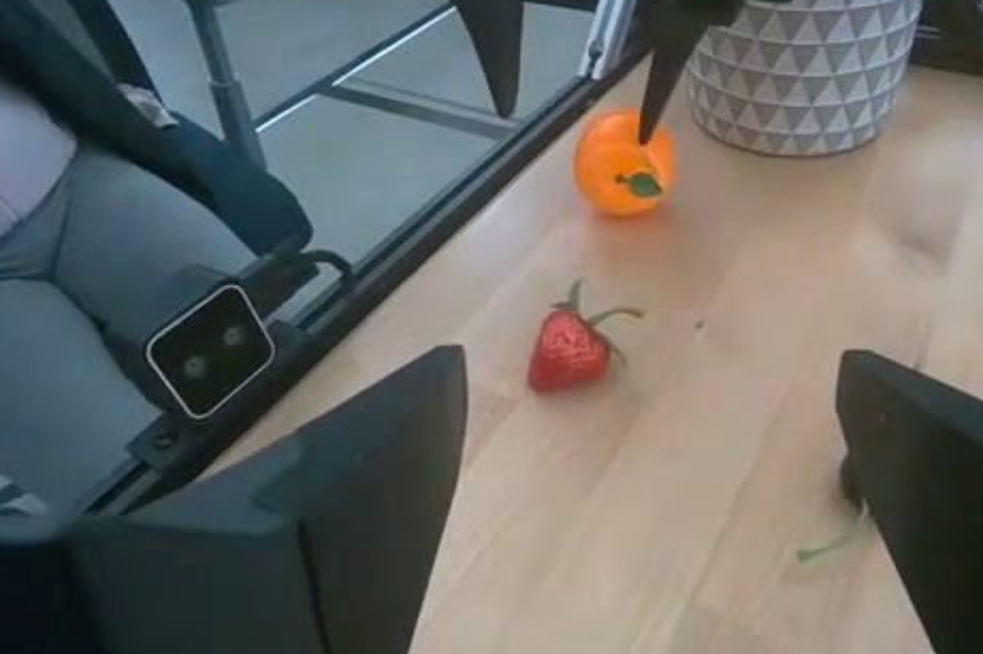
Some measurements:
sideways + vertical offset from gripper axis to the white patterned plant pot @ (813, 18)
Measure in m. 0.105 to the right; 0.058 up
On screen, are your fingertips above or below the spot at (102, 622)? above
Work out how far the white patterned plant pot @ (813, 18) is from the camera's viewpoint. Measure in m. 0.349
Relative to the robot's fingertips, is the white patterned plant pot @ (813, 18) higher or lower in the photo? higher
